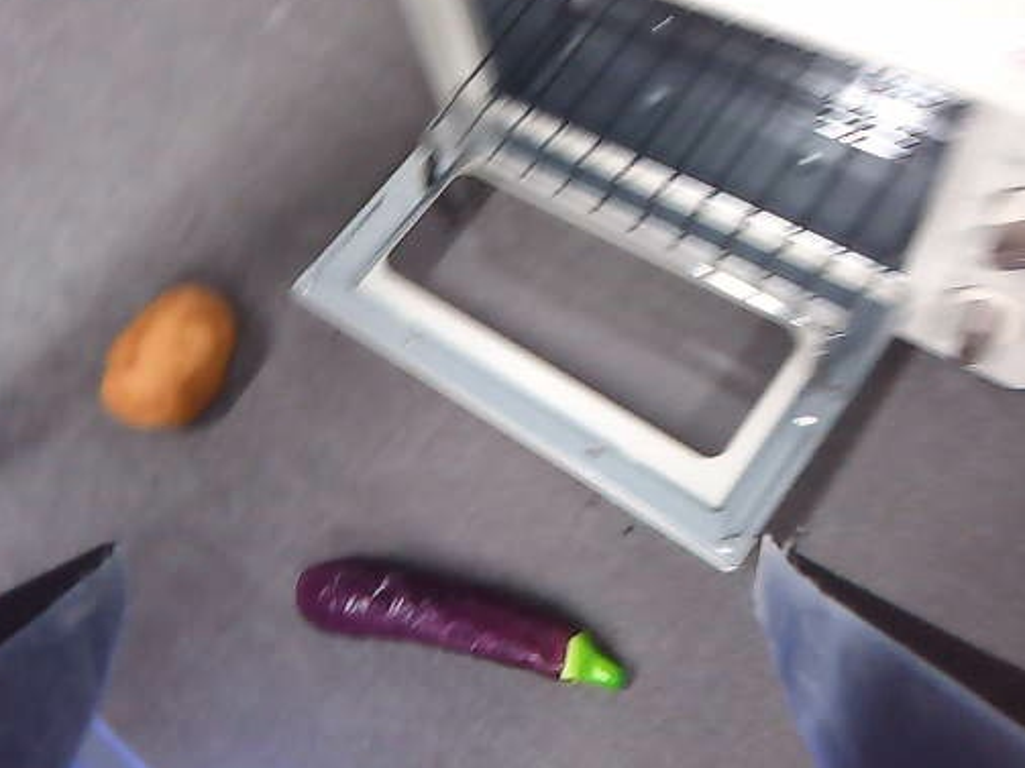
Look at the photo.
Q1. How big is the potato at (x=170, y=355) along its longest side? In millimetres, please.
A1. 98 mm

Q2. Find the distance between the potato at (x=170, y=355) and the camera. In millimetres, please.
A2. 536 mm

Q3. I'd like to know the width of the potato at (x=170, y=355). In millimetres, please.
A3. 68 mm

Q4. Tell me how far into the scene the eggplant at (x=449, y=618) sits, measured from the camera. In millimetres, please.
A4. 447 mm

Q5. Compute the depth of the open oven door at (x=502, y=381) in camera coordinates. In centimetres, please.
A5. 48.8 cm

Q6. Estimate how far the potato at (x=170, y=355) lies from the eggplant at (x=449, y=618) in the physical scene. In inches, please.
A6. 9.0 in

